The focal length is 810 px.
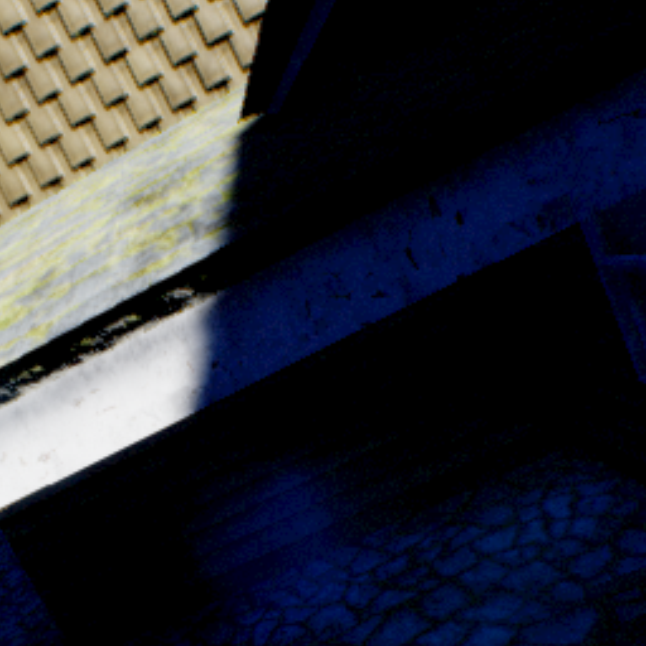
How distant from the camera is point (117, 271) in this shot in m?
2.46

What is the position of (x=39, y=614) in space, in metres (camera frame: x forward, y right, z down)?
(9.15, -3.47, 3.59)

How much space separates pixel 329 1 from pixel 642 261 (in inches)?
128

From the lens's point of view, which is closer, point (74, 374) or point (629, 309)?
point (74, 374)

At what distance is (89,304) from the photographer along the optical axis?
2.22 meters

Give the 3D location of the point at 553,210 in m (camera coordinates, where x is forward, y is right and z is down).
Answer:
(2.29, 0.54, -0.25)

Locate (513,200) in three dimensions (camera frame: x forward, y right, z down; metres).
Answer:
(2.28, 0.44, -0.28)

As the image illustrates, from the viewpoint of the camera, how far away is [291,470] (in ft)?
24.4

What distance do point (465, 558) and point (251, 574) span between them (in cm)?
210

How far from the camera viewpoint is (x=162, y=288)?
2.09 metres

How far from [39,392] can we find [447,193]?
1175 millimetres

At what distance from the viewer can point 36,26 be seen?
683cm

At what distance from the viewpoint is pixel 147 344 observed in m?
2.17

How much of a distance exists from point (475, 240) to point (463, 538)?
16.3ft

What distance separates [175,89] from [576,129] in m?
5.29

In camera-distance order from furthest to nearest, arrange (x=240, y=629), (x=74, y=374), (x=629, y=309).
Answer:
(x=240, y=629), (x=629, y=309), (x=74, y=374)

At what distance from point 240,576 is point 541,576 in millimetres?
2852

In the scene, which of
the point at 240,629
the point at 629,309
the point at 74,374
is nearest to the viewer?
the point at 74,374

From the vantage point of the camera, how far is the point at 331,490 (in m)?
7.50

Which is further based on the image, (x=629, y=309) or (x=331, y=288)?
(x=629, y=309)

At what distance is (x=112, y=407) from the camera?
2.17m

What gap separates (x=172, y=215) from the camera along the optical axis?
2890 mm
